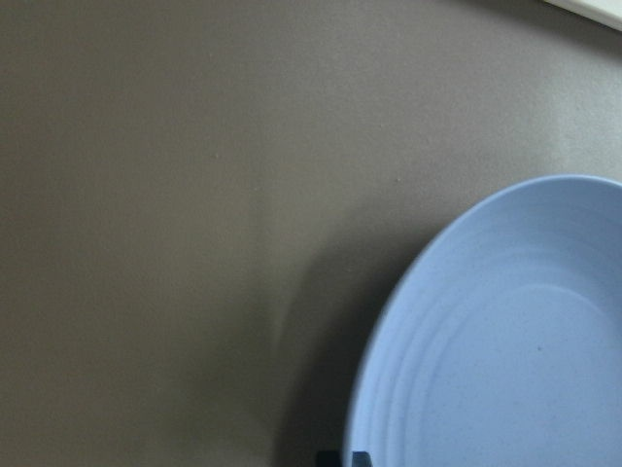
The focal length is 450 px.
The spot at pixel 453,30 has a depth from the camera of 20.6 cm.
Measured from the camera, the spot at pixel 412,288 is 17.1 cm away.
From the camera's viewpoint, the farther of the spot at pixel 4,310 and the spot at pixel 298,124 is the spot at pixel 298,124.
The spot at pixel 27,175 has a depth from the camera of 14.2 cm.
The real-world distance between the spot at pixel 27,175 and the spot at pixel 396,226 is approximately 13.3 cm.
The range from the camera to the spot at pixel 396,226 is 18.7 cm.
